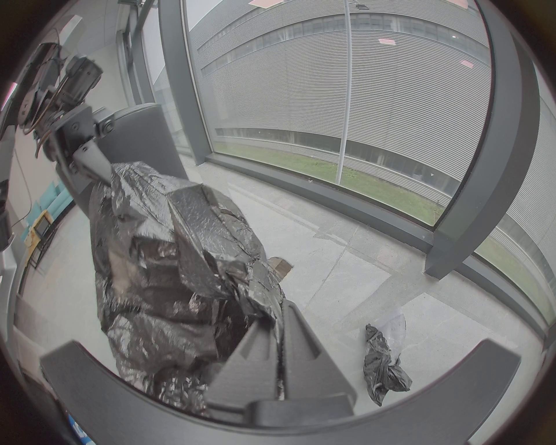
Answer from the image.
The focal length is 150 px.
Prompt: does the spot at pixel (383, 207) exceed 300 mm in distance from the camera
Write 1 for yes and 0 for no.
Response: 1

Prompt: does the spot at pixel (241, 185) exceed 300 mm in distance from the camera
Write 1 for yes and 0 for no.
Response: 1

Prompt: does the spot at pixel (364, 225) exceed 800 mm in distance from the camera
Write 1 for yes and 0 for no.
Response: 0

Prompt: does the spot at pixel (320, 136) exceed 900 mm in distance from the camera
Write 1 for yes and 0 for no.
Response: 0

Prompt: does the spot at pixel (309, 182) exceed 1000 mm in distance from the camera
Write 1 for yes and 0 for no.
Response: 0

